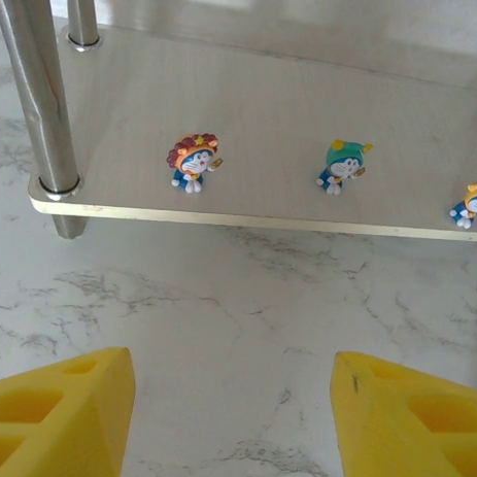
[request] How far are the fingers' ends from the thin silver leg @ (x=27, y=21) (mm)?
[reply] Roughly 178 millimeters.
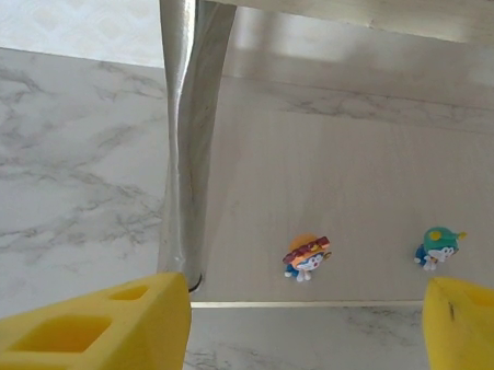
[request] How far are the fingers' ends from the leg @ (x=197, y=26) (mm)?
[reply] Roughly 82 millimeters.
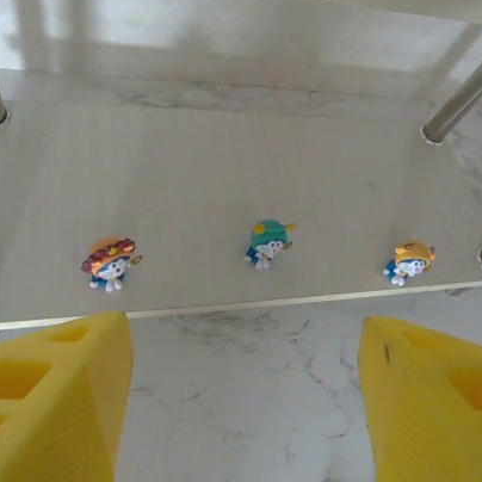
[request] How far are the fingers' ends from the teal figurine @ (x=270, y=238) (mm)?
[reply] Roughly 265 millimeters.
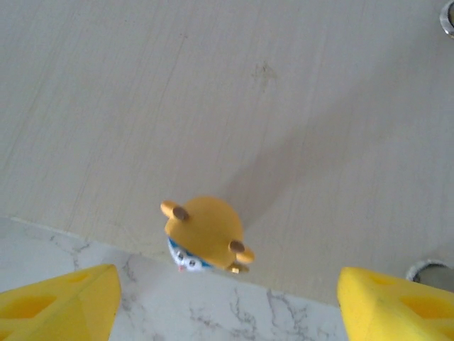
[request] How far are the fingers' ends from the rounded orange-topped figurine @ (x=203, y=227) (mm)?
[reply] Roughly 19 millimeters.
